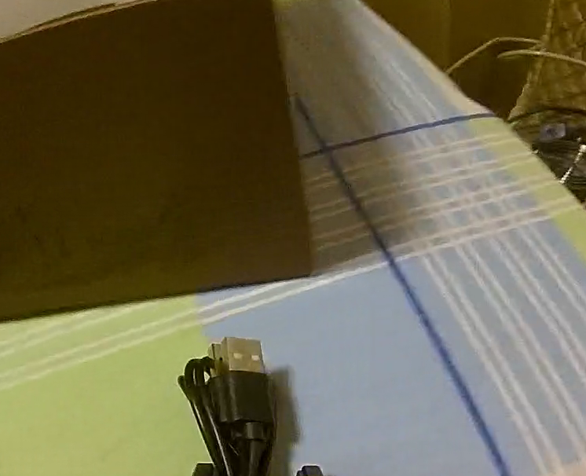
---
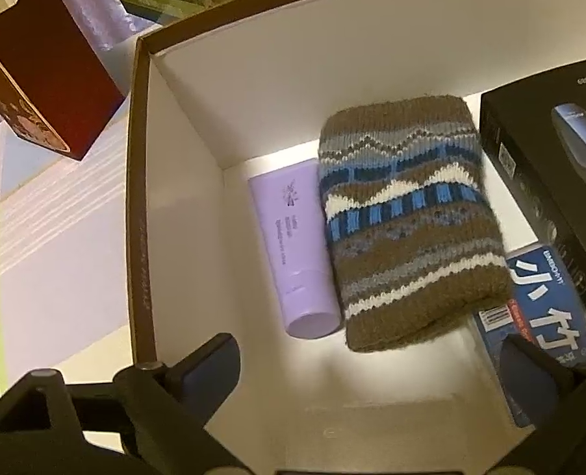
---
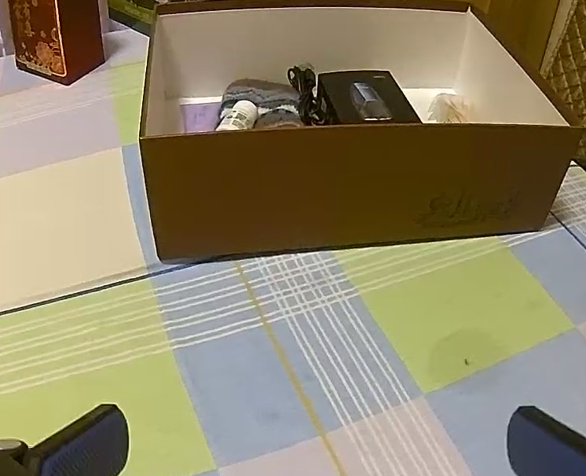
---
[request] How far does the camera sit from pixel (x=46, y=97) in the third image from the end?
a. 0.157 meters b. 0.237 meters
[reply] a
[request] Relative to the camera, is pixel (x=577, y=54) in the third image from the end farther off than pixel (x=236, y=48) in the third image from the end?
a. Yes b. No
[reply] a
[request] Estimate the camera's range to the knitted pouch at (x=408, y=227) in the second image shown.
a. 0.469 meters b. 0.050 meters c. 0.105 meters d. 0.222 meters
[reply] d
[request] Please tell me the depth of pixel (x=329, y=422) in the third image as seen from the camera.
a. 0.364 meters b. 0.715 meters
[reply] a
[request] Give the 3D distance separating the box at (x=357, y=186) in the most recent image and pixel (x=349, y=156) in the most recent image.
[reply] 0.031 meters
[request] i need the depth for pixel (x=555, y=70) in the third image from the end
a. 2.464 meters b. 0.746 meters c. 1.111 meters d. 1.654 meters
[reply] b
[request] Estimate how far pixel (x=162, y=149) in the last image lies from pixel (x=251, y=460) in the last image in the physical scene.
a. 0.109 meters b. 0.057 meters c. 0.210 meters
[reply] c
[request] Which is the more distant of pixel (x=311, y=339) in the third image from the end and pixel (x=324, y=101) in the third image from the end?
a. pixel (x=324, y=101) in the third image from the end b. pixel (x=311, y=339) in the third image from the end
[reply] a
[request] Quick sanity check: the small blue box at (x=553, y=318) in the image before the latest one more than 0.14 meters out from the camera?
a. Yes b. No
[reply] a
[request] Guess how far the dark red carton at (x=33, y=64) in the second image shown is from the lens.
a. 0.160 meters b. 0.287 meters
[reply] b
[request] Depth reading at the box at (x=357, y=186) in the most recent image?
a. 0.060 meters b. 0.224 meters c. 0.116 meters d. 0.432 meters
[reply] d
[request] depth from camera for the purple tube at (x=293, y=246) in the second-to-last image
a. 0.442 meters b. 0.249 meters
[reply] b
